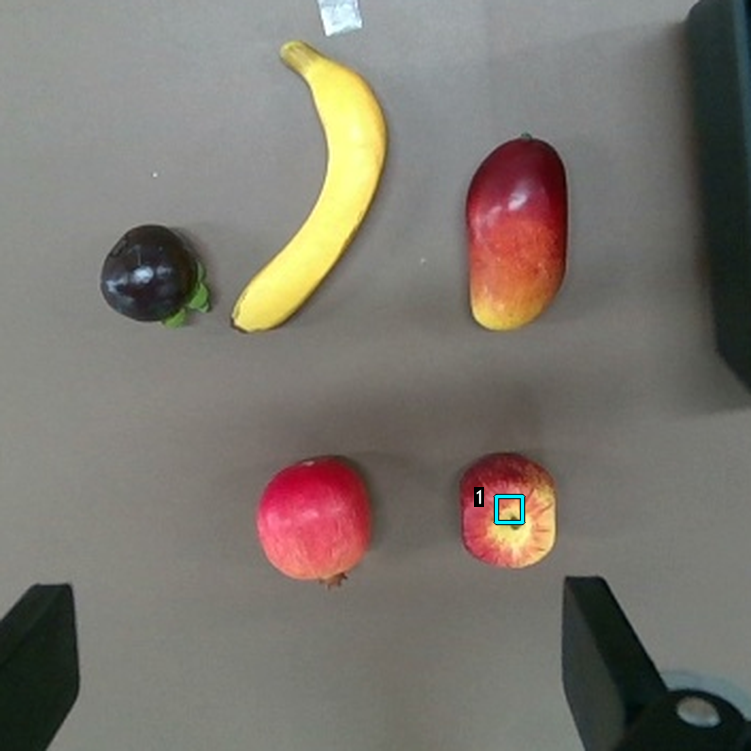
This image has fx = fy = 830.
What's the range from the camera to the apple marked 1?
About 53 cm.
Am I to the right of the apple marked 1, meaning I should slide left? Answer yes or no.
No.
